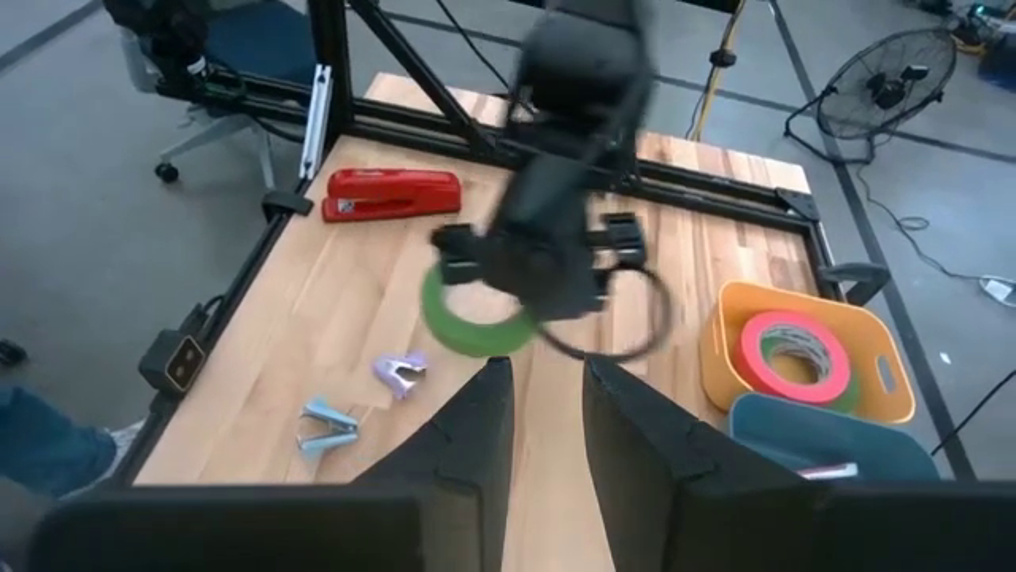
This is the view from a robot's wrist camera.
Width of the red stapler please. 63 millimetres
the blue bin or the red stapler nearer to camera The blue bin
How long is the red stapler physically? 168 millimetres
